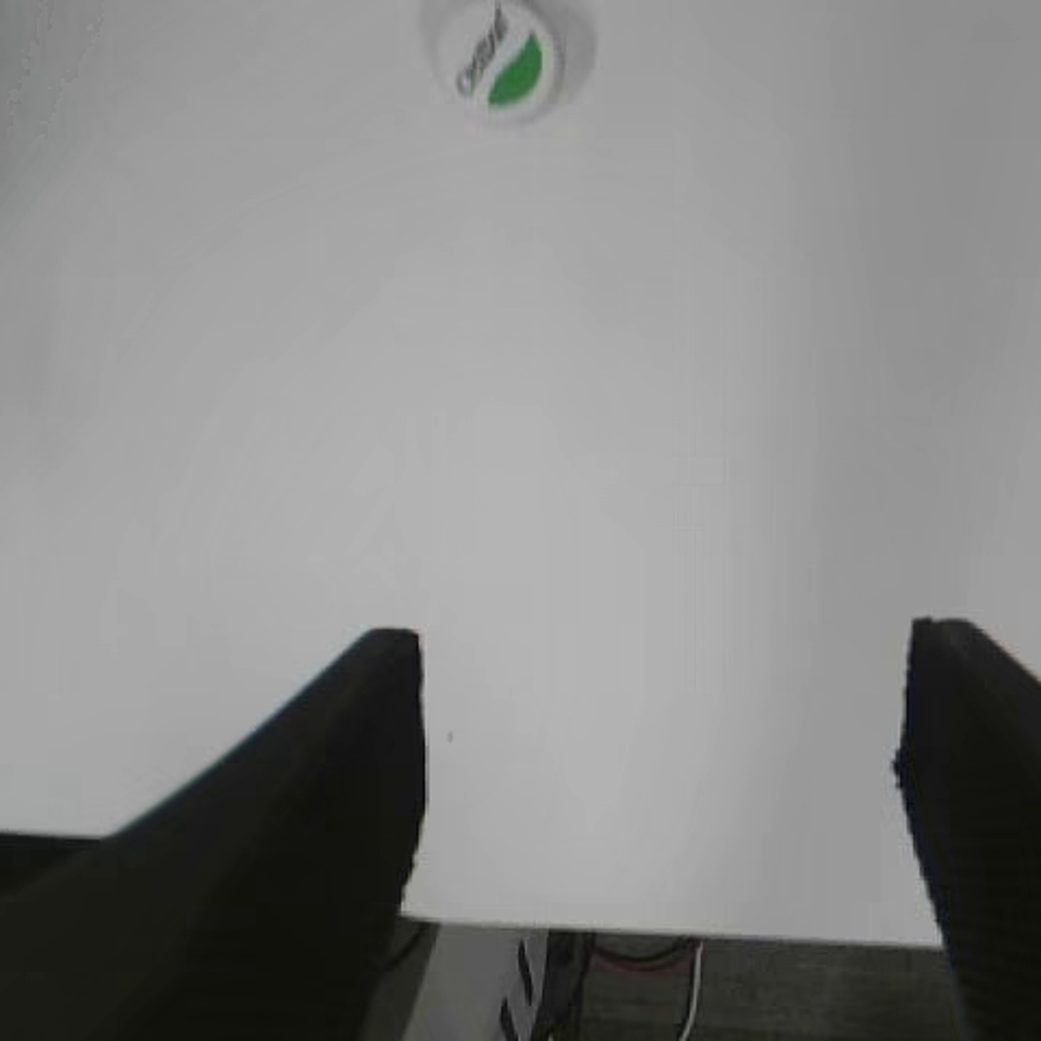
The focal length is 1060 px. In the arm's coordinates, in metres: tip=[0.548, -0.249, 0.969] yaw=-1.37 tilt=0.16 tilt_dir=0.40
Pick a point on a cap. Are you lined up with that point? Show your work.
Cap: at (506, 53)
Going straight down, the gripper lands at: (676, 381)
Error right in the picture ≈ -0.046 m
Error up in the picture ≈ 0.090 m
Picture right, in the arm's axes = (cos(yaw), sin(yaw)) = (cos(-1.37), sin(-1.37)) = (0.199, -0.980)
Picture up, in the arm's axes = (-sin(yaw), cos(yaw)) = (0.980, 0.199)
Move = error right · picture right + error up · picture up = -0.046 · (0.199, -0.980) + 0.090 · (0.980, 0.199) = (0.079, 0.063) m
New position = tip + move = (0.548, -0.249) + (0.079, 0.063) = (0.627, -0.186) m
Distance to move = √(0.079² + 0.063²) = 0.101 m
Lined up (within 0.02 m)? 0.101 ≥ 0.02, so no
